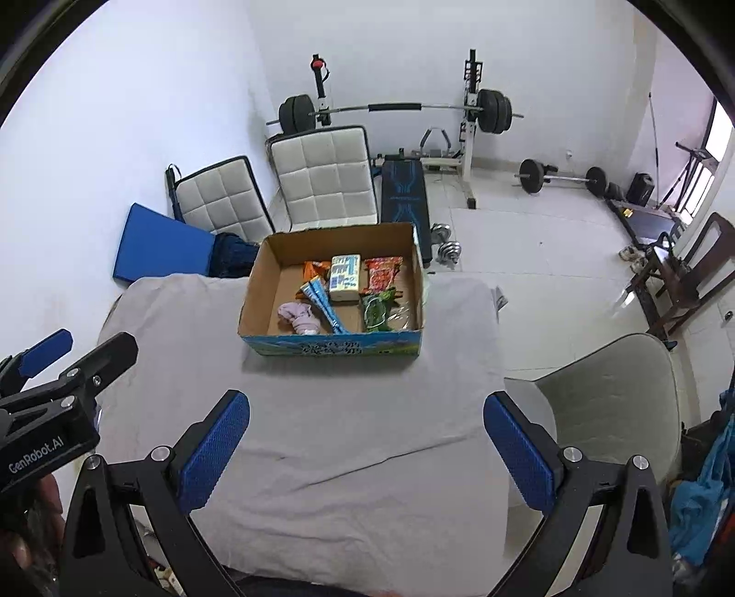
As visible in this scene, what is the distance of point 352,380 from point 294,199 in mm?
1077

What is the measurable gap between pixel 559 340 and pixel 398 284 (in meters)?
1.33

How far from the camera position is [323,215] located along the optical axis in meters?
1.41

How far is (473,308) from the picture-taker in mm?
668

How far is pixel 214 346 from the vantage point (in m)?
0.69

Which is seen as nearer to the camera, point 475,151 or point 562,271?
point 562,271

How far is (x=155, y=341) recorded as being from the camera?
2.361ft

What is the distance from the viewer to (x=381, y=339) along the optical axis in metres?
0.55

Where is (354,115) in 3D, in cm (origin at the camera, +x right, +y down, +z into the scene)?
(-8.4, -167.7, 200.3)

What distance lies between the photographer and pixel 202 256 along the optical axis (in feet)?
3.99

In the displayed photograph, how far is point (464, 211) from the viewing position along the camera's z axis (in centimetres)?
206.6

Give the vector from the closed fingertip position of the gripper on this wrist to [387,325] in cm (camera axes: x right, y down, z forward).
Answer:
(4.6, -0.6, 47.2)

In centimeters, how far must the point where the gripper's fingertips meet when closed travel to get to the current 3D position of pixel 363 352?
47.9

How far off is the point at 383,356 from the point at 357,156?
3.188 ft

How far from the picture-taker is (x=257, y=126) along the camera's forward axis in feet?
6.12

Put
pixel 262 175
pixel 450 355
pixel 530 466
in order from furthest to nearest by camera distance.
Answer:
1. pixel 262 175
2. pixel 450 355
3. pixel 530 466

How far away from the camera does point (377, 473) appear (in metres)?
0.50

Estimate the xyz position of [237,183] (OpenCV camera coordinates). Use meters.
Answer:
(-0.610, -0.614, 1.166)

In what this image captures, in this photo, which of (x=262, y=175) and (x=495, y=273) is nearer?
(x=495, y=273)

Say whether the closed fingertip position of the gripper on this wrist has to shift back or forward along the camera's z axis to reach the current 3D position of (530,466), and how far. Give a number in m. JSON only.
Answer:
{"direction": "back", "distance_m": 0.058}

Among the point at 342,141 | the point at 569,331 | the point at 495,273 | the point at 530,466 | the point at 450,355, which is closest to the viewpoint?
the point at 530,466

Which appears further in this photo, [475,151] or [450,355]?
[475,151]

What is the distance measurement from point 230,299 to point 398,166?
1865mm

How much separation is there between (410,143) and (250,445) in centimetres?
255.8

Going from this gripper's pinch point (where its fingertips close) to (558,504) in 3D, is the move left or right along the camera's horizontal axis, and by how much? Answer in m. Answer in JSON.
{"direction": "right", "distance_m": 0.051}

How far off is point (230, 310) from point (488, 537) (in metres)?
0.86

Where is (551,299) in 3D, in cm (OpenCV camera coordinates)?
(122.1, -7.6, 157.1)
